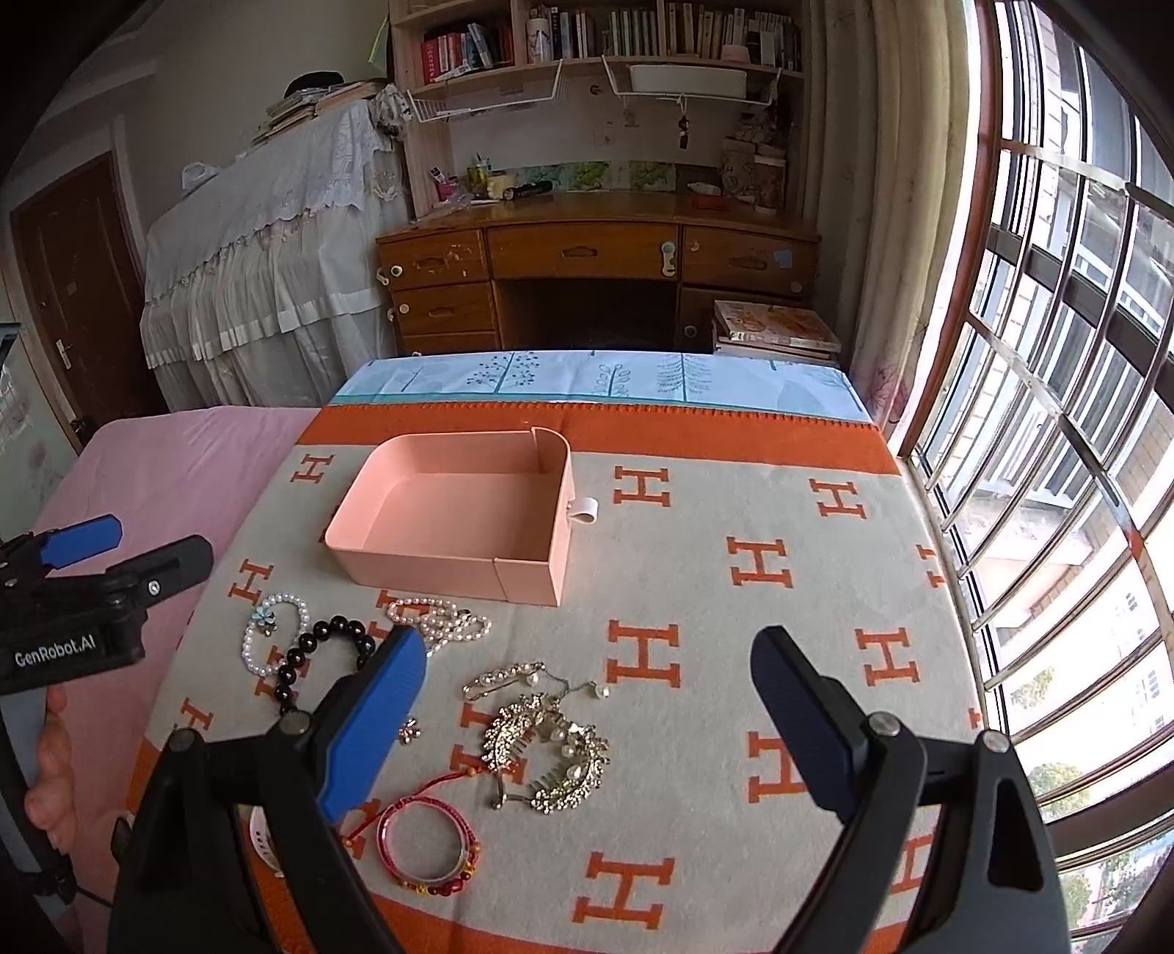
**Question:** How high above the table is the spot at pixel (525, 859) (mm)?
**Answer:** roughly 0 mm

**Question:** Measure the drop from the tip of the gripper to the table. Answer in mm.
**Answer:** roughly 145 mm

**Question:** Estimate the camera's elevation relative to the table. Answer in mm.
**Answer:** roughly 265 mm

